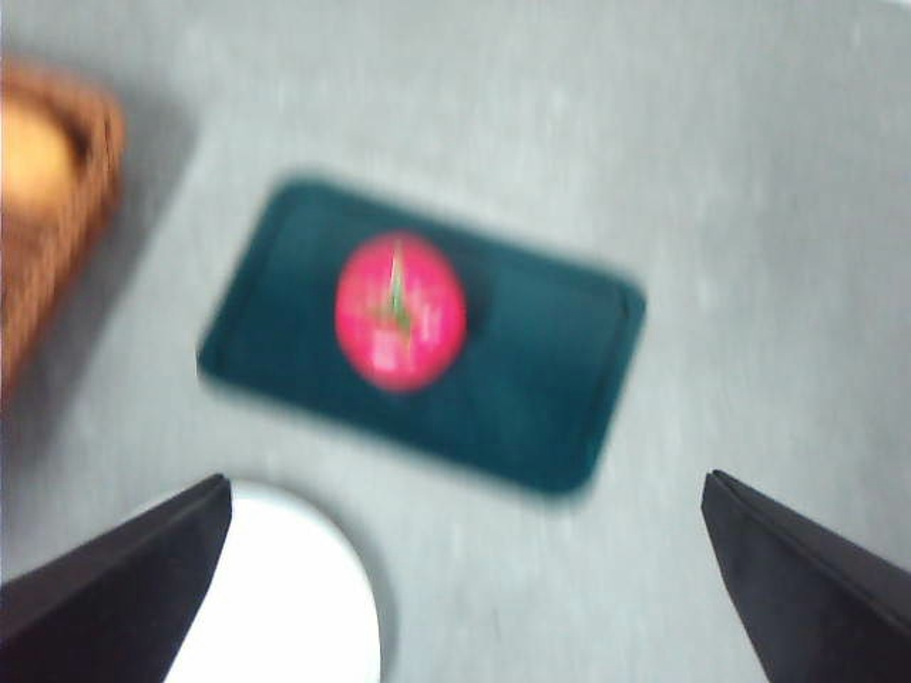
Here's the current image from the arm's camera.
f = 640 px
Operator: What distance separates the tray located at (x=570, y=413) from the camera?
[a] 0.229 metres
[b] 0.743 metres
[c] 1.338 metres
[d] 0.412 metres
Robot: d
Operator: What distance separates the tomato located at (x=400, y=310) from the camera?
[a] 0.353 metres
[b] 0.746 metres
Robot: a
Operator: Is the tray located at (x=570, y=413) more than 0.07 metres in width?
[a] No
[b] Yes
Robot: b
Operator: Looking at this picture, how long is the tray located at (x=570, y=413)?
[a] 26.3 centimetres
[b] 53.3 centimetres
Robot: a
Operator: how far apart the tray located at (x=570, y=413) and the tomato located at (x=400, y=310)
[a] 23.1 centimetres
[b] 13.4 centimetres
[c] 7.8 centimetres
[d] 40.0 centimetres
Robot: b
